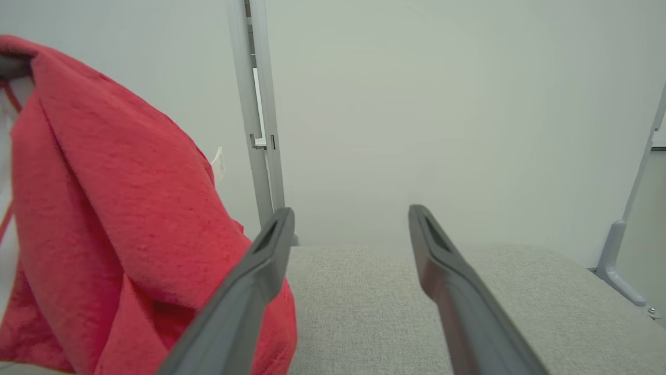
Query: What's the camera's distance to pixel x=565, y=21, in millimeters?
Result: 608
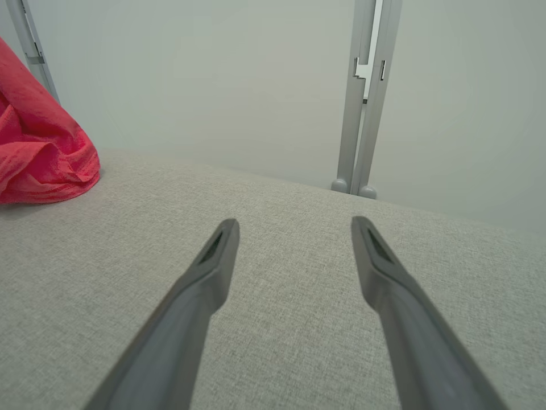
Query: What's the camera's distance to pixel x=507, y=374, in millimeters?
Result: 149
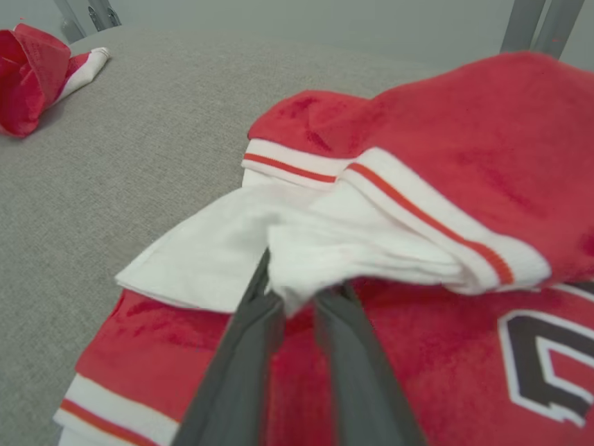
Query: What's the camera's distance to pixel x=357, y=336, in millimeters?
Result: 69
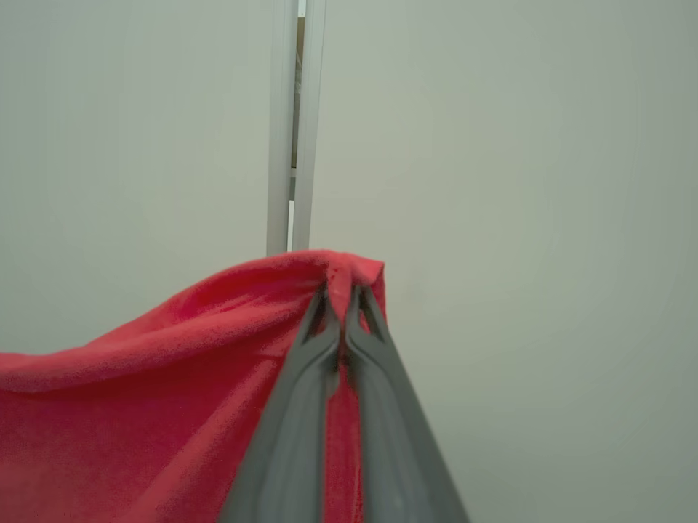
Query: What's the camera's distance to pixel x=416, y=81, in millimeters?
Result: 569
